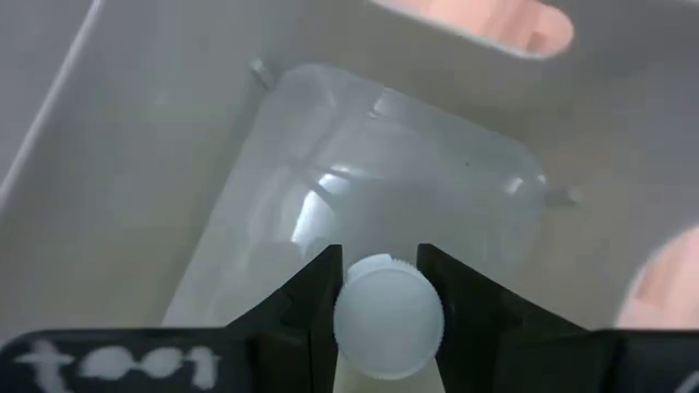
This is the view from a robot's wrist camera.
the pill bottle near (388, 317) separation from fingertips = 1.3 in
